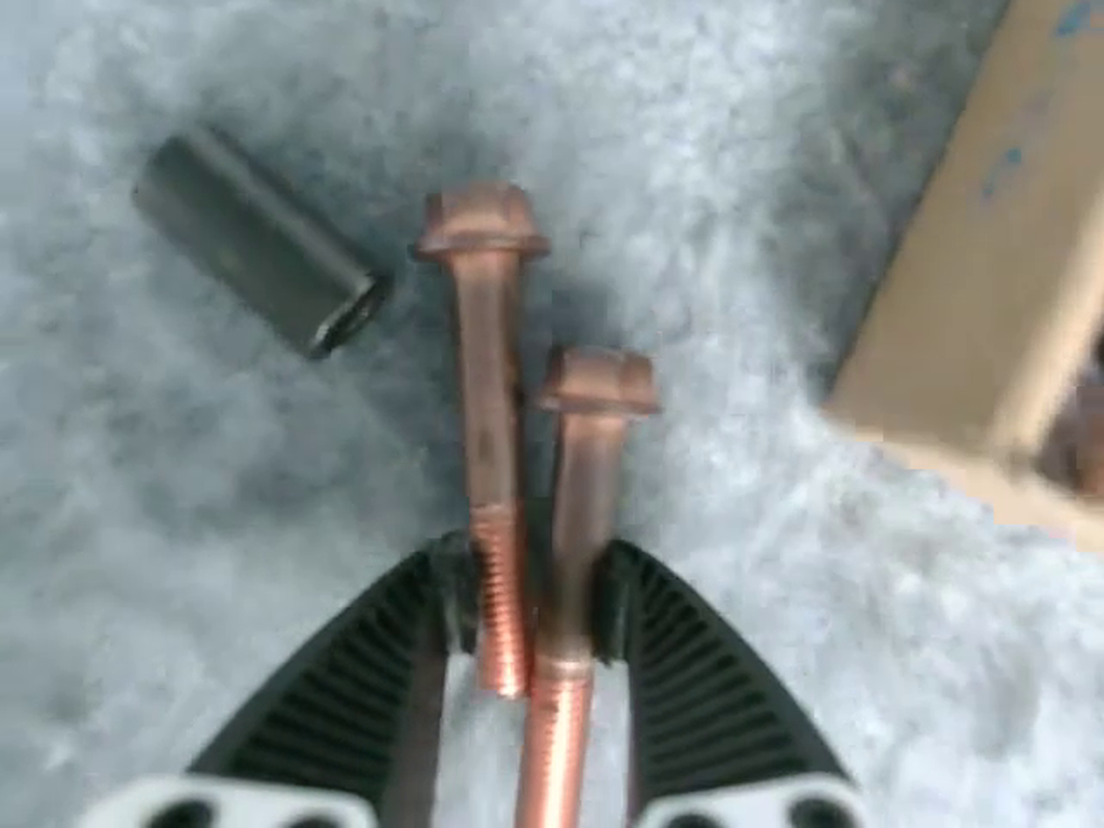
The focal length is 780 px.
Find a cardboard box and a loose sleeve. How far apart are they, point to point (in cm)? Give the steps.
Cardboard box: pixel (985, 259), depth ≈ 9.7 cm
Loose sleeve: pixel (259, 240), depth ≈ 11.2 cm
Difference in the image plane ≈ 9.6 cm
Depth difference = 11.2 - 9.7 = 1.5 cm
Total distance = √(difference in the image plane² + depth difference²) = √(9.6² + 1.5²) = 9.7 cm
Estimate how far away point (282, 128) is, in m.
0.124
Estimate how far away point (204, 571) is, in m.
0.127
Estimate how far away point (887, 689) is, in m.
0.132
